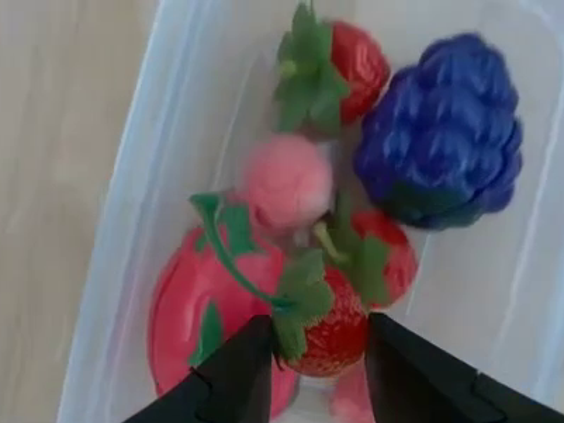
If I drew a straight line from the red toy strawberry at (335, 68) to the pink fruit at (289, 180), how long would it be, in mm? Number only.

36

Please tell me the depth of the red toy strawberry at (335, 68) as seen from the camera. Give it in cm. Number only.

13.4

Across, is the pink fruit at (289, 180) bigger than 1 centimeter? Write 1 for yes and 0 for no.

1

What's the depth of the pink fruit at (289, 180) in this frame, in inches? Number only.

5.2

